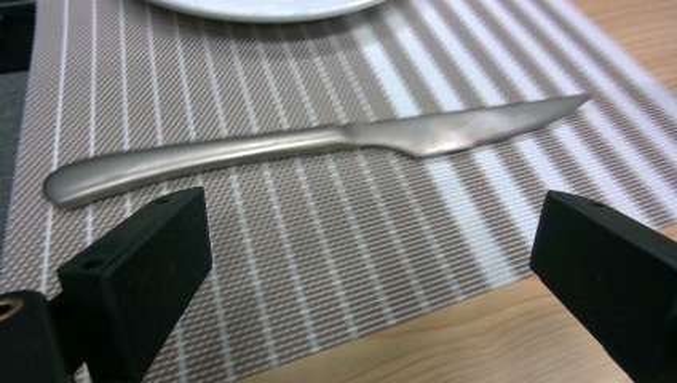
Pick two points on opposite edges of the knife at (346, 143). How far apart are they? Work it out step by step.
True size ≈ 21.8 cm
Opposite edges: (44, 187), (574, 111)
Size in pixels = √((574 - 44)² + (187 - 111)²) = 535 px
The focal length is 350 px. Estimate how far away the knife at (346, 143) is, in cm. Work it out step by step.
Depth = focal length × true size / size in pixels = 350 × 21.8 / 535 = 14.3 cm
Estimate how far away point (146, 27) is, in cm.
17.3
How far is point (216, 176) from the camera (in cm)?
13.2
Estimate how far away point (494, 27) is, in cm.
19.7
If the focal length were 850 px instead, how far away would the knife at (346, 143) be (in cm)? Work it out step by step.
Depth = focal length × true size / size in pixels = 850 × 21.8 / 535 = 34.6 cm
